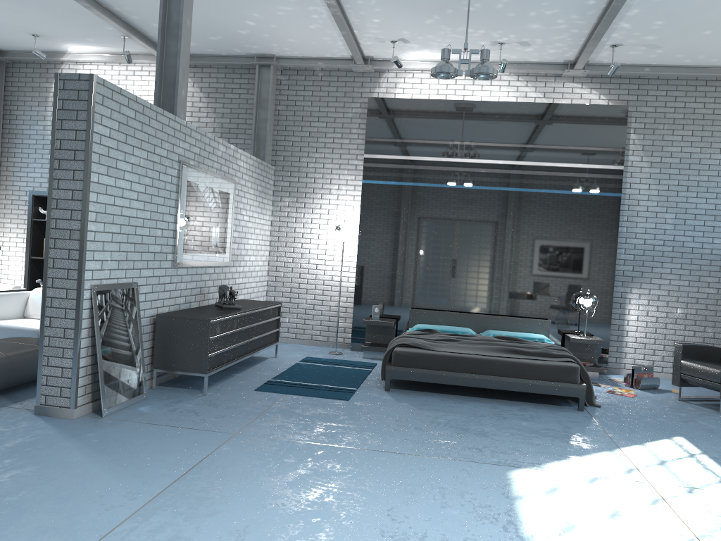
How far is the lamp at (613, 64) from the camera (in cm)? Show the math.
Edges: (614, 43), (612, 76)
True size: about 38.7 cm
Size in pixels = sqrt((614 - 612)^2 + (76 - 43)^2) = 33 px
Focal length: about 620 px
Distance = focal length * true size / size in pixels = 620 * 38.7 / 33 = 727.1 cm
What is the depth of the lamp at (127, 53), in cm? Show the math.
Edges: (122, 35), (129, 63)
True size: about 38.5 cm
Size in pixels = sqrt((129 - 122)^2 + (63 - 35)^2) = 29 px
Distance = focal length * true size / size in pixels = 620 * 38.5 / 29 = 823.1 cm
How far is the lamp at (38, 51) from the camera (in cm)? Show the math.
Edges: (32, 34), (42, 59)
True size: about 37.1 cm
Size in pixels = sqrt((42 - 32)^2 + (59 - 34)^2) = 27 px
Distance = focal length * true size / size in pixels = 620 * 37.1 / 27 = 851.9 cm
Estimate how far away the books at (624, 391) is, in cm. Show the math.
Edges: (610, 391), (636, 393)
True size: about 29.2 cm
Size in pixels = sqrt((636 - 610)^2 + (393 - 391)^2) = 26 px
Distance = focal length * true size / size in pixels = 620 * 29.2 / 26 = 696.3 cm
